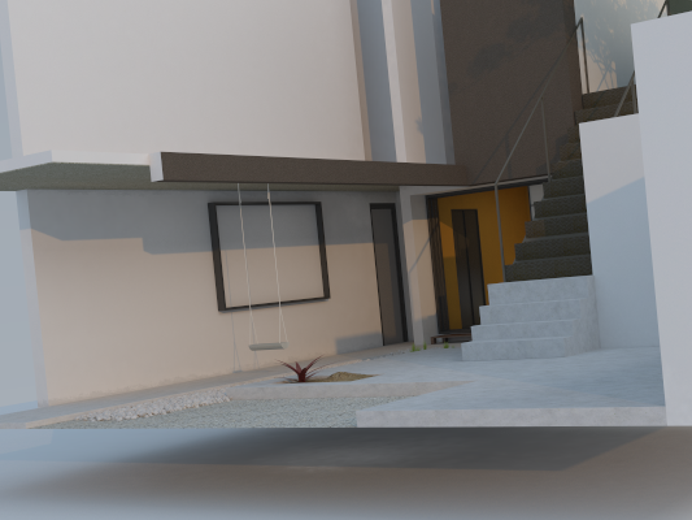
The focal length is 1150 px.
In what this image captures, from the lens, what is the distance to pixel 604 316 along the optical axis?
36.6 ft

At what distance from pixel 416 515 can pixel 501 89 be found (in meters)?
7.58

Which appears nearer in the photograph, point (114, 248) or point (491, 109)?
point (114, 248)

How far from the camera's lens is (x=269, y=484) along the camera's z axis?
32.4ft

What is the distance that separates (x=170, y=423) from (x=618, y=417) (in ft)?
13.7

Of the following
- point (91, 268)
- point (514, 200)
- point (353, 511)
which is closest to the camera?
point (353, 511)

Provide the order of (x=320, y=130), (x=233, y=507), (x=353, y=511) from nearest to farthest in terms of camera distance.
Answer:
(x=353, y=511) < (x=233, y=507) < (x=320, y=130)

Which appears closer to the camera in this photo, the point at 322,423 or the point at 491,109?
the point at 322,423

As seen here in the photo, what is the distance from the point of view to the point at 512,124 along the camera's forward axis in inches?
558

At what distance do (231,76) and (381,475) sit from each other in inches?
251

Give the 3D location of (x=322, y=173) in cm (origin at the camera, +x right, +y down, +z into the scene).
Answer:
(-24, -92, 1241)

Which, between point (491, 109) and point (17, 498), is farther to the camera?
point (491, 109)

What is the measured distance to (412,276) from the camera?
15.6 meters

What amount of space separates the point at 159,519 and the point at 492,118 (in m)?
7.40

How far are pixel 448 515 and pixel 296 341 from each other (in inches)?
282

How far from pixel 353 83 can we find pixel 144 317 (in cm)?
506

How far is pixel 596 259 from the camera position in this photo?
1119 cm

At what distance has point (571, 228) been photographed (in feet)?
39.7

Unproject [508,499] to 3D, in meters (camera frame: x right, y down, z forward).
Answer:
(1.16, 1.71, 8.08)

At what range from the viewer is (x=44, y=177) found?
11.0m

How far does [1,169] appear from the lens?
10366mm

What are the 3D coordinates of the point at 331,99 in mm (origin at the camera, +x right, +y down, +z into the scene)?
(-180, -2181, 15771)

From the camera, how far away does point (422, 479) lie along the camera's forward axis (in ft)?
30.5
